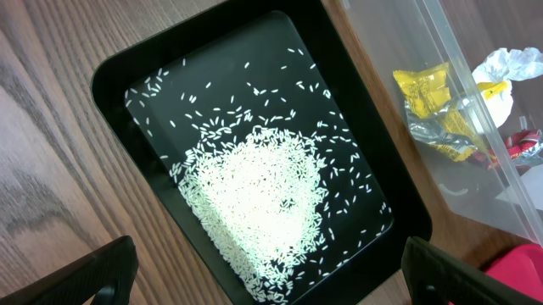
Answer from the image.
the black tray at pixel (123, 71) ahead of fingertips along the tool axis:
0.137 m
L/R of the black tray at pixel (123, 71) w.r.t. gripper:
left
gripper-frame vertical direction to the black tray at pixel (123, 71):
up
